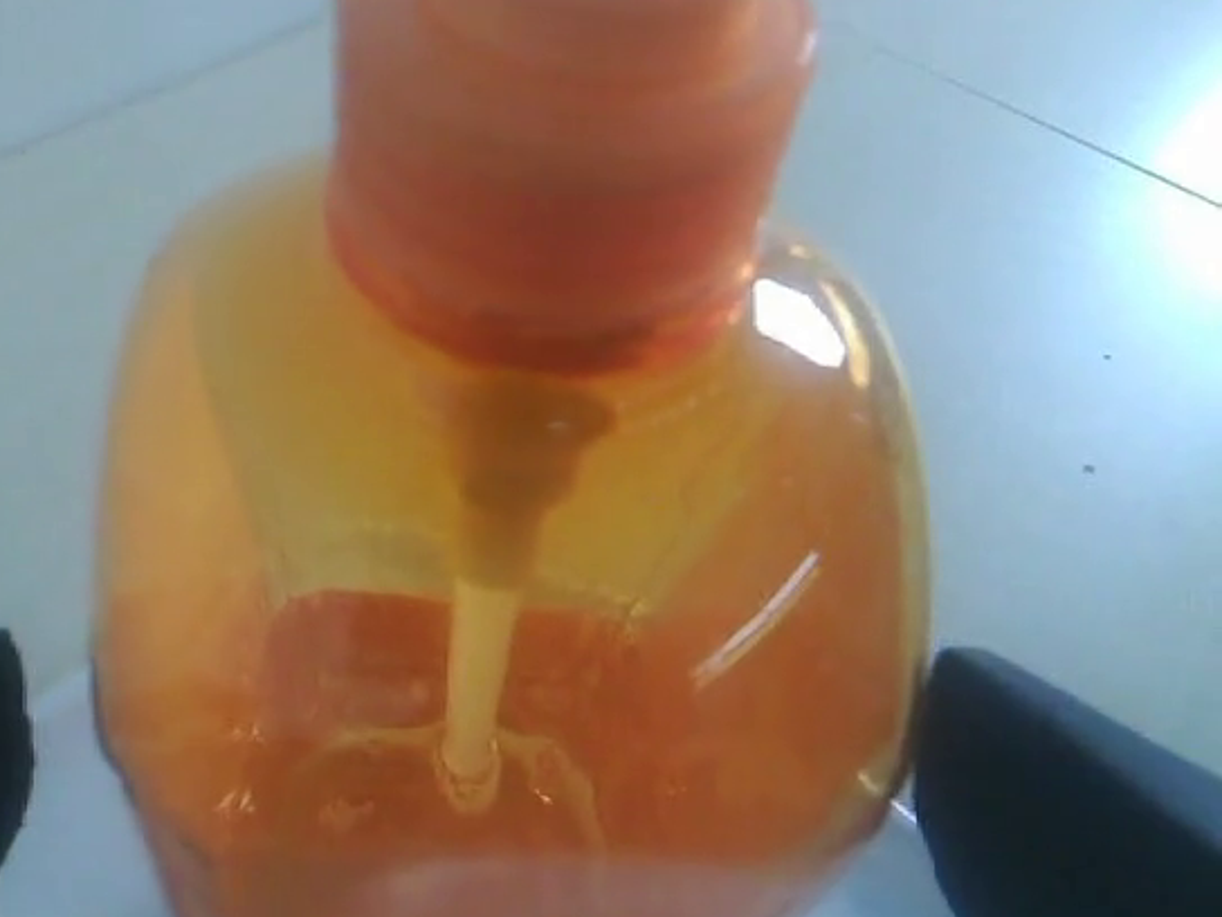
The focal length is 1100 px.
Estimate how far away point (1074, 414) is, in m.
0.39
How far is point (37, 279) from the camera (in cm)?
40.4
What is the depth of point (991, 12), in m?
0.58
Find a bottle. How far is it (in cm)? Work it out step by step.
Position in the image: (511, 623)
Edge pixels: (102, 510), (922, 510)
Span in pixels = 922 - 102 = 820 px
Physical span: about 25.9 cm
Depth = focal length * physical span / span in pixels = 1100 * 25.9 / 820 = 34.7 cm
